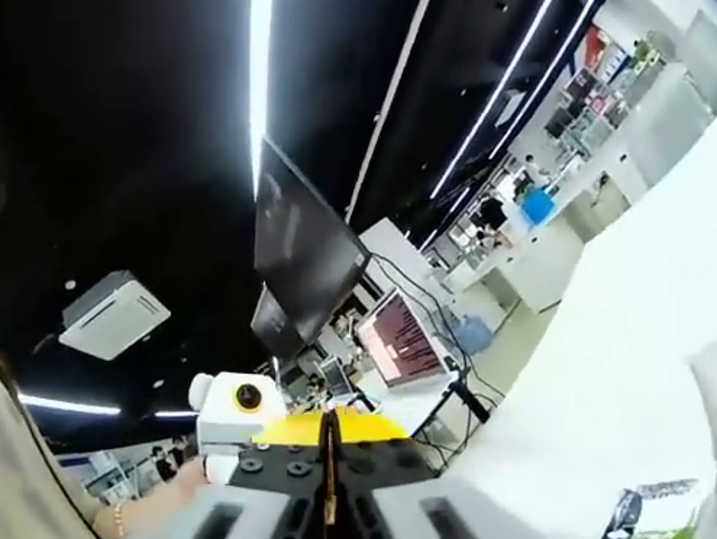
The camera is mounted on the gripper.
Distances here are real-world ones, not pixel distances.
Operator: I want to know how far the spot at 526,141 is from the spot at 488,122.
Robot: ~0.80 meters
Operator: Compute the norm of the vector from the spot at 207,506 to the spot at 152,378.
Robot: ~5.17 meters
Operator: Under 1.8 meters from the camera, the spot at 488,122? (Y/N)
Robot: N
